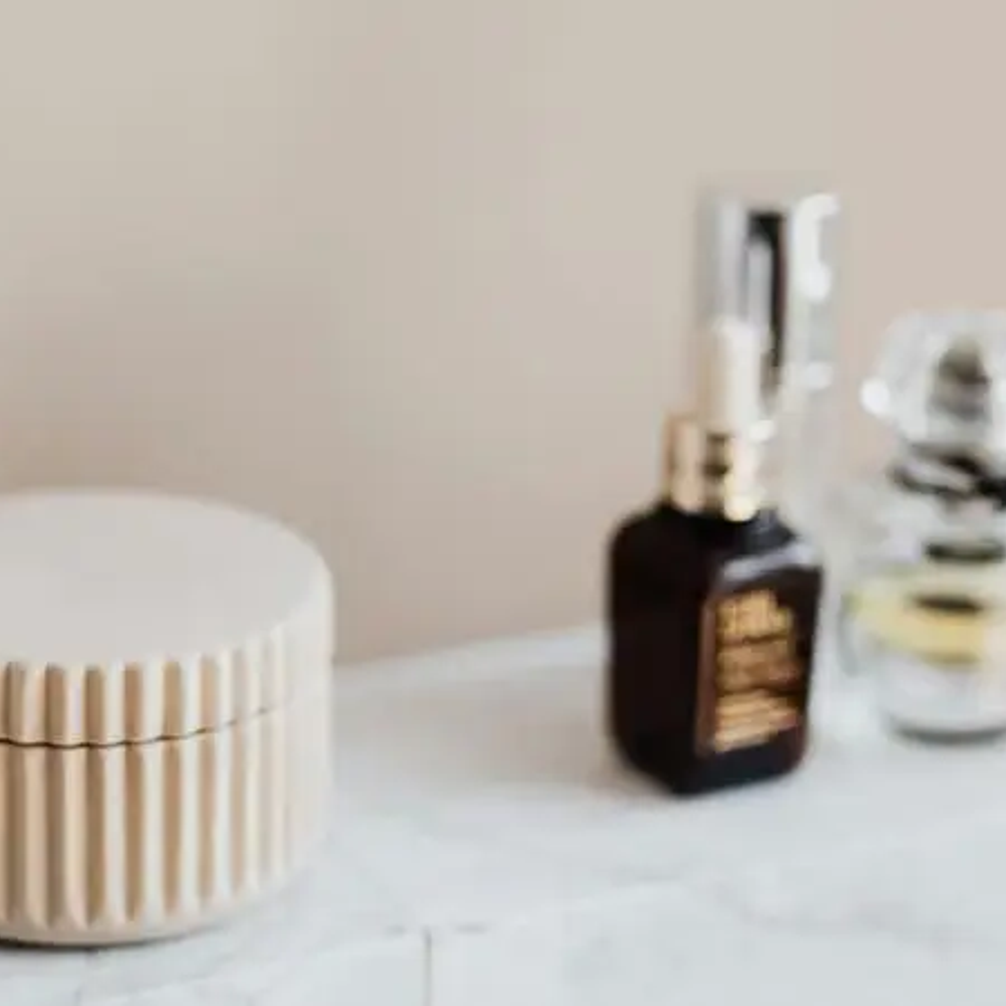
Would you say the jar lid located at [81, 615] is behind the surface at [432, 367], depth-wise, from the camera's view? no
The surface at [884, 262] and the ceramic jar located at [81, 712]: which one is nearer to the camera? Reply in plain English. Looks like the ceramic jar located at [81, 712].
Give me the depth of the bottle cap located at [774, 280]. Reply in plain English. 896 millimeters or so.
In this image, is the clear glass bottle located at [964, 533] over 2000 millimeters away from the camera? no
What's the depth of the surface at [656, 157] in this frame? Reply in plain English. Its depth is about 956 millimeters.
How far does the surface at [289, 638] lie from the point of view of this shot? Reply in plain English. It's 809 millimeters away.
